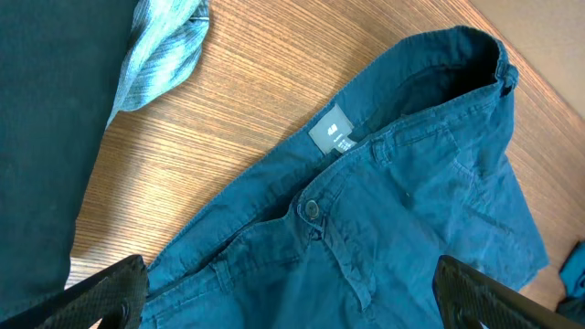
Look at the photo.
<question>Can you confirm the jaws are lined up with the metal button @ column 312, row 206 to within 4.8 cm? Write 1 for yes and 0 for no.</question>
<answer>0</answer>
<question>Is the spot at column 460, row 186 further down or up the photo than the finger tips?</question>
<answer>up</answer>
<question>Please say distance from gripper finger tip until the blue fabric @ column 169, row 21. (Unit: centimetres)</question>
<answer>16.0</answer>
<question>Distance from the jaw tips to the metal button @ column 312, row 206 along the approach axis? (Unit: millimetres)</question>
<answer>127</answer>
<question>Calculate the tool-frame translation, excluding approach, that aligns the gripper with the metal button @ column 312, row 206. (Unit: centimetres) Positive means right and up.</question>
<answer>(1.6, -6.1)</answer>
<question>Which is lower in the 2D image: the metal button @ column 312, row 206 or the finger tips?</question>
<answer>the finger tips</answer>
